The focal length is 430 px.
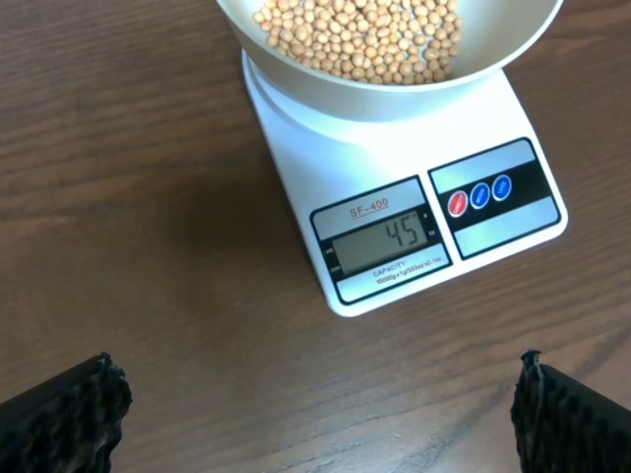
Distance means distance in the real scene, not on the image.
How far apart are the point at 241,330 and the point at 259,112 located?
12.6 cm

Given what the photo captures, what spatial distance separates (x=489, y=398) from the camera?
23.7cm

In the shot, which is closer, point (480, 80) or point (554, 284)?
point (480, 80)

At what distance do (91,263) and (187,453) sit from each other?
11.9cm

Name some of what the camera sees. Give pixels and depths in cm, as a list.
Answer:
- bowl (389,53): 23.5 cm
- scale (406,197): 24.2 cm

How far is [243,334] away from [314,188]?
91 mm

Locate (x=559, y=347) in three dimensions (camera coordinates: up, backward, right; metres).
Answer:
(-0.065, -0.244, 0.142)

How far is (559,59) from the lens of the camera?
0.289m

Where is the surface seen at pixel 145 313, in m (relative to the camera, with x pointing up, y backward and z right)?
(-0.043, -0.243, -0.096)

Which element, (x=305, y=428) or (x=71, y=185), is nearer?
(x=305, y=428)

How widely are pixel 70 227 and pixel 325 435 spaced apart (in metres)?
0.189

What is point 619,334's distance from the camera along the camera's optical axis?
0.247 metres

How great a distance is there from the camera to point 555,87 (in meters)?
0.284

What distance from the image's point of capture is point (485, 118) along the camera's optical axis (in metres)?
0.252

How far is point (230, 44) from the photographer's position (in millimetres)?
285

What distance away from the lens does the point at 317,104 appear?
7.87 inches

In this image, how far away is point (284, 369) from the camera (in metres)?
0.237

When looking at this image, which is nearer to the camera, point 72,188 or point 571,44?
point 72,188
